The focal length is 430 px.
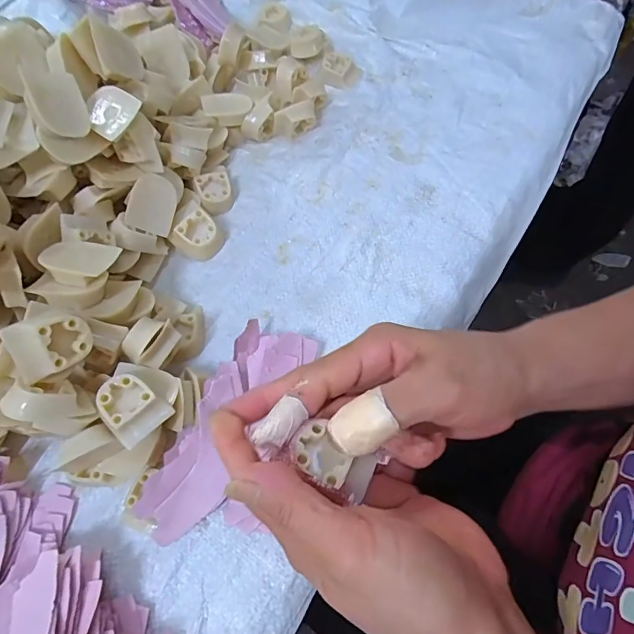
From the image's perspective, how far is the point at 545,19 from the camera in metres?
0.489

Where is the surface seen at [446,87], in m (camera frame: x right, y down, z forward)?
(0.139, -0.247, 0.460)

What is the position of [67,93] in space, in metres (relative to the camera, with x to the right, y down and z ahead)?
(-0.177, -0.159, 0.303)

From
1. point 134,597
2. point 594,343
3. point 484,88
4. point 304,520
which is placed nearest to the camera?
point 304,520

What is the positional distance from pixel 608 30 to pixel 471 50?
0.156m

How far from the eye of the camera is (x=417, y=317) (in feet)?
1.169

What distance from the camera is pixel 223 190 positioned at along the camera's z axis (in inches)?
15.50

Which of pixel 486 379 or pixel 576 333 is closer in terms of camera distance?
pixel 486 379

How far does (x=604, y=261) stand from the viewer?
1.152m

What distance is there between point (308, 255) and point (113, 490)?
9.40 inches

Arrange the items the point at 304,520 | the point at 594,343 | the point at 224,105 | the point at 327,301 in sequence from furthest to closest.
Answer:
the point at 224,105 > the point at 327,301 > the point at 594,343 > the point at 304,520

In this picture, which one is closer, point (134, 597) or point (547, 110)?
point (134, 597)

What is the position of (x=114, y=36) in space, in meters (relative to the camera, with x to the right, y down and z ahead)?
(-0.157, -0.218, 0.333)

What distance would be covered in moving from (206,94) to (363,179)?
6.69 inches

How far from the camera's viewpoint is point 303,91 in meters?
0.416

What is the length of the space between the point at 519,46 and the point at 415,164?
21.0 centimetres

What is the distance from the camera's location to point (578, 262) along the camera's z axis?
1147mm

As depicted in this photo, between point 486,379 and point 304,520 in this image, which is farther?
point 486,379

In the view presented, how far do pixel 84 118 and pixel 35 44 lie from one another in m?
0.069

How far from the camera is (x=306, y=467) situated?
0.196 meters

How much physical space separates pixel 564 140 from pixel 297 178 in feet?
0.909

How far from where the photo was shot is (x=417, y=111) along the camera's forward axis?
0.448 metres

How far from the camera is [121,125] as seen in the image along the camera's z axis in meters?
0.312
